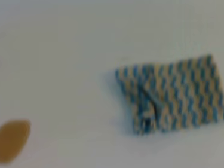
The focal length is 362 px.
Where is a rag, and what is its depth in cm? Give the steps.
Pixel: (172, 94)
Endpoints: (127, 101), (222, 86)
Span in the image = √((222 - 127)² + (101 - 86)²) = 96 px
True span ≈ 12.2 cm
Distance = focal length × true span / span in the image = 362 × 12.2 / 96 = 46.0 cm
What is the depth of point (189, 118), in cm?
43.9
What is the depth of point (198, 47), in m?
0.503
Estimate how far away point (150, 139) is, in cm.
43.4
